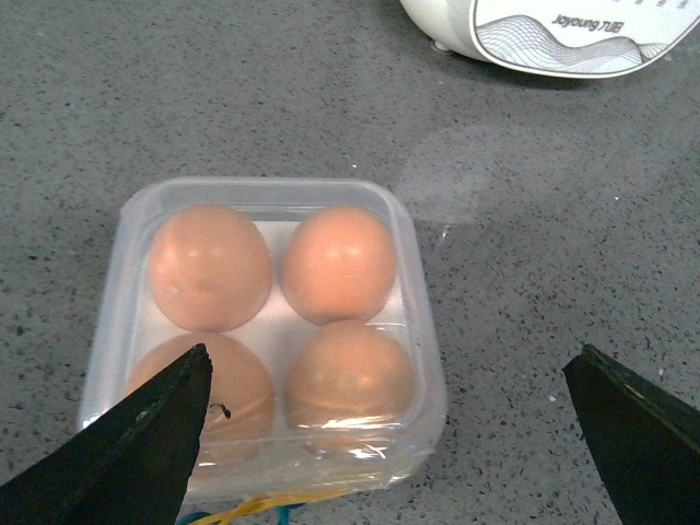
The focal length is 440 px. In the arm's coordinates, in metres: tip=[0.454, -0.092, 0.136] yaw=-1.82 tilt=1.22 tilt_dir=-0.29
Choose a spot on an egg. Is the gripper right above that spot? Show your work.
Egg: pixel (210, 259)
Where the gripper would land: (371, 398)
Error right in the picture ~ -0.049 m
Error up in the picture ~ 0.035 m
Picture right, in the arm's axes = (cos(yaw), sin(yaw)) = (cos(-1.82), sin(-1.82)) = (-0.247, -0.969)
Picture up, in the arm's axes = (-sin(yaw), cos(yaw)) = (0.969, -0.247)
Move = error right * picture right + error up * picture up = -0.049 * (-0.247, -0.969) + 0.035 * (0.969, -0.247) = (0.046, 0.039) m
New position = tip + move = (0.454, -0.092) + (0.046, 0.039) = (0.500, -0.053) m
Length of the move = sqrt(0.046**2 + 0.039**2) = 0.060 m
Lined up (within 0.02 m)? 0.060 >= 0.02, so no
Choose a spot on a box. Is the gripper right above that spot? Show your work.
Box: pixel (132, 325)
Where the gripper would land: (371, 398)
Error right in the picture ~ -0.070 m
Error up in the picture ~ 0.019 m
Picture right, in the arm's axes = (cos(yaw), sin(yaw)) = (cos(-1.82), sin(-1.82)) = (-0.247, -0.969)
Picture up, in the arm's axes = (-sin(yaw), cos(yaw)) = (0.969, -0.247)
Move = error right * picture right + error up * picture up = -0.070 * (-0.247, -0.969) + 0.019 * (0.969, -0.247) = (0.036, 0.063) m
New position = tip + move = (0.454, -0.092) + (0.036, 0.063) = (0.490, -0.029) m
Length of the move = sqrt(0.036**2 + 0.063**2) = 0.073 m
Lined up (within 0.02 m)? 0.073 >= 0.02, so no
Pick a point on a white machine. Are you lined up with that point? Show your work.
White machine: pixel (592, 38)
Where the gripper would land: (371, 398)
Error right in the picture ~ 0.133 m
Error up in the picture ~ 0.223 m
Picture right, in the arm's axes = (cos(yaw), sin(yaw)) = (cos(-1.82), sin(-1.82)) = (-0.247, -0.969)
Picture up, in the arm's axes = (-sin(yaw), cos(yaw)) = (0.969, -0.247)
Move = error right * picture right + error up * picture up = 0.133 * (-0.247, -0.969) + 0.223 * (0.969, -0.247) = (0.183, -0.184) m
New position = tip + move = (0.454, -0.092) + (0.183, -0.184) = (0.637, -0.276) m
Length of the move = sqrt(0.183**2 + (-0.184)**2) = 0.260 m
Lined up (within 0.02 m)? 0.260 >= 0.02, so no
